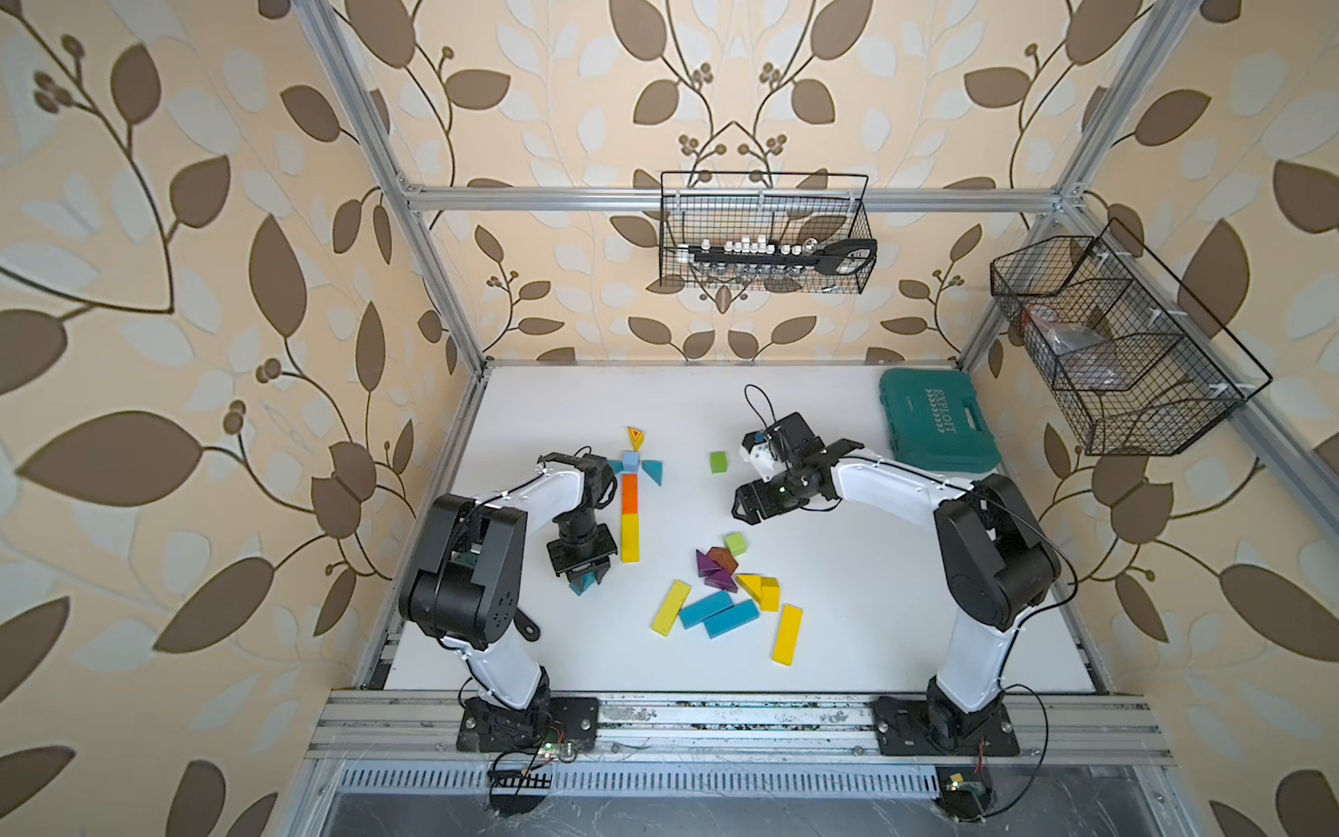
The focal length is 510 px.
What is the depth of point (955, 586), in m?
0.526
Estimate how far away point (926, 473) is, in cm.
58.6
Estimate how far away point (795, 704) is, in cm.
78.4
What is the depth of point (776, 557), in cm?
92.1
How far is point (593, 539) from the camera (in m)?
0.794
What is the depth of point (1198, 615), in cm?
69.9
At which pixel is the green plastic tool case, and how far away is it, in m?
(936, 420), 1.056 m
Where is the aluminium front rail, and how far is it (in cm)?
(1086, 731), 76.0 cm
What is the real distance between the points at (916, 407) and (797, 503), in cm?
42.2
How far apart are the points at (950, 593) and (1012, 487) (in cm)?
12.8
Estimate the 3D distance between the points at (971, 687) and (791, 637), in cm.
28.6
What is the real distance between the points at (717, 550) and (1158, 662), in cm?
67.5
